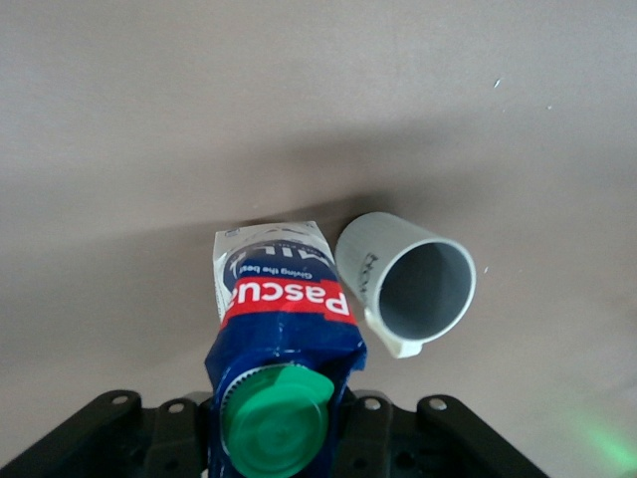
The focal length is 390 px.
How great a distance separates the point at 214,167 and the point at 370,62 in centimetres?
15.3

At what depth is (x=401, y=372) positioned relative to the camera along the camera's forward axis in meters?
0.42

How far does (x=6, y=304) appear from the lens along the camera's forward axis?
29.0 centimetres

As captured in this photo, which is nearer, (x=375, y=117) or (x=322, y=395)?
(x=322, y=395)

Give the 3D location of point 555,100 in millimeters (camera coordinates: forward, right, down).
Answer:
(376, 230, -141)

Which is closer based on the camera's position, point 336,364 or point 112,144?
point 336,364

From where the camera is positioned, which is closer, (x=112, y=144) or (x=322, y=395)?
(x=322, y=395)

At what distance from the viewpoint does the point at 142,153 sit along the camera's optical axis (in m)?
0.29

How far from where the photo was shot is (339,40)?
302 millimetres

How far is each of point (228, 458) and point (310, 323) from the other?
0.168ft

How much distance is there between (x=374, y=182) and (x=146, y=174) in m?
0.19

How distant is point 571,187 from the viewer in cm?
41.5

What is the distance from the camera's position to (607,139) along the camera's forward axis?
0.41 metres

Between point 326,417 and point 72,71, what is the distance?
28.0 cm

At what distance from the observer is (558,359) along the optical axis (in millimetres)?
493

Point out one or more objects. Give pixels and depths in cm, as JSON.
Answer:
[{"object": "milk", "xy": [284, 318], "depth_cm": 13.0}]

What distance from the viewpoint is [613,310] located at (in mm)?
496

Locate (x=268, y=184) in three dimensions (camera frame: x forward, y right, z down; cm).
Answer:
(31.9, -4.4, -4.8)
